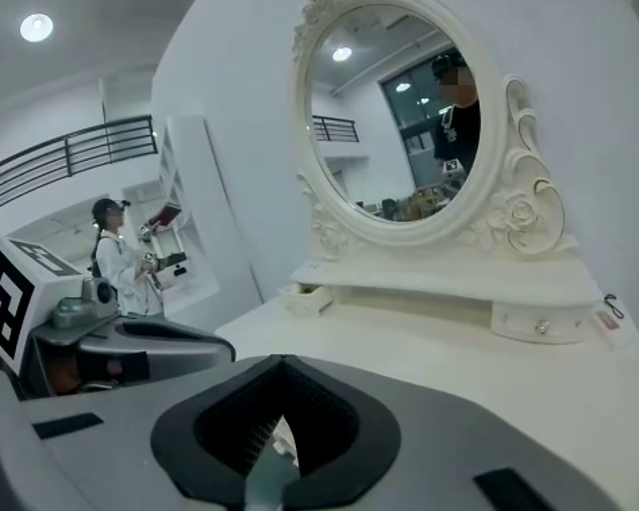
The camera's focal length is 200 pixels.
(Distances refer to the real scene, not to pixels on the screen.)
distance from pixel column 319, row 175 to pixel column 343, row 385 is roughly twenty-four inches
From the viewpoint of this photo, pixel column 372, row 356 is fifteen inches away.
The camera is separated from pixel column 179, row 196 by forty-six inches.
